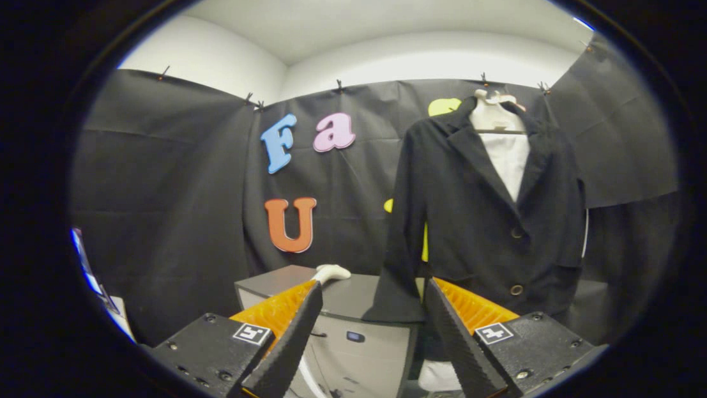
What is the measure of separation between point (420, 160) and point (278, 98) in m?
1.506

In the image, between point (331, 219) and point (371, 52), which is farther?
point (371, 52)

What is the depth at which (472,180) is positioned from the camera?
320 millimetres

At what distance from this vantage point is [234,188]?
94.3 centimetres

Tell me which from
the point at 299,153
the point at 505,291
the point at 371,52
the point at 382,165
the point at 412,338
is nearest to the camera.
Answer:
the point at 505,291

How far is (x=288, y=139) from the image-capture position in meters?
0.985

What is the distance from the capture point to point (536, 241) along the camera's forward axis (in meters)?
0.243

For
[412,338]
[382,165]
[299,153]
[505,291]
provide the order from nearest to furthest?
[505,291], [412,338], [382,165], [299,153]

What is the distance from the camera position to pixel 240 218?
96.0 cm

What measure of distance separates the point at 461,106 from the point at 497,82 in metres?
0.794

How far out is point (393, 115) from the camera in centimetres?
85.4

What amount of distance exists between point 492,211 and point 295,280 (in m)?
0.551

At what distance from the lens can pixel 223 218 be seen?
2.838 feet

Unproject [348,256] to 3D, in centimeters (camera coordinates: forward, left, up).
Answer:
(86.2, 2.6, -28.5)

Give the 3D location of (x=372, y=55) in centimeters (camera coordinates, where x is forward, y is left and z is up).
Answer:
(112.2, -9.5, 118.3)

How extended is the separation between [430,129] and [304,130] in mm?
758

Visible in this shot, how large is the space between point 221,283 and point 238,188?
1.881ft

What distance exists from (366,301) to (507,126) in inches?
21.93

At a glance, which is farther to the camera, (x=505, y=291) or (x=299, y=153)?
(x=299, y=153)

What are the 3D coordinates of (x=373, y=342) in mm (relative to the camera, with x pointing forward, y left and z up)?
(324, -29, -341)

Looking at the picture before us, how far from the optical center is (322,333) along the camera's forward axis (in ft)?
1.205

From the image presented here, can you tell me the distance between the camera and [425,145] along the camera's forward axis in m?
0.385
